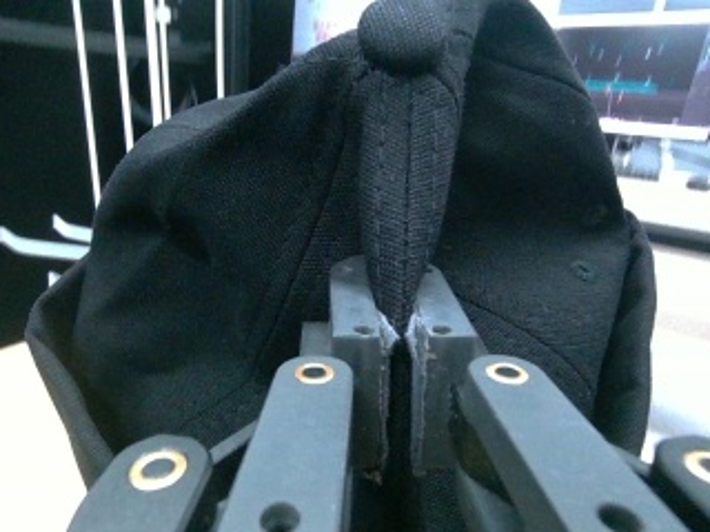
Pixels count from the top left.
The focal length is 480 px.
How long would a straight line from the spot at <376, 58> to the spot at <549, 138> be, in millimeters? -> 73
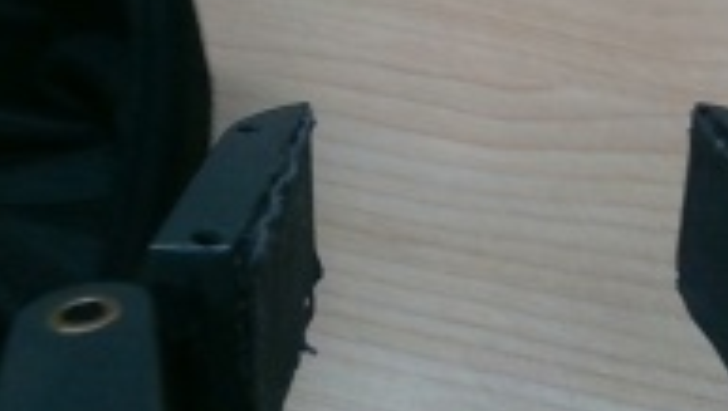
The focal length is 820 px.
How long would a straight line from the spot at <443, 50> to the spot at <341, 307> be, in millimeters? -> 75
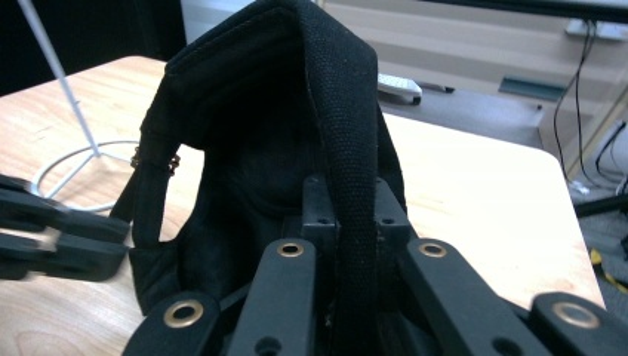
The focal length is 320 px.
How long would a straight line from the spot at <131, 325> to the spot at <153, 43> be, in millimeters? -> 1501
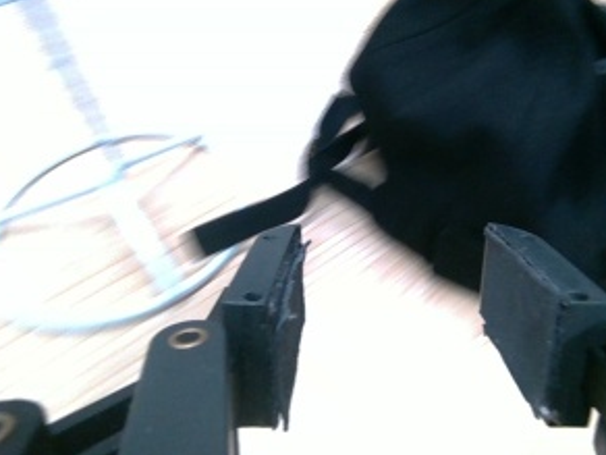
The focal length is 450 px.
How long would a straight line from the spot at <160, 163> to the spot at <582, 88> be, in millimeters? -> 223
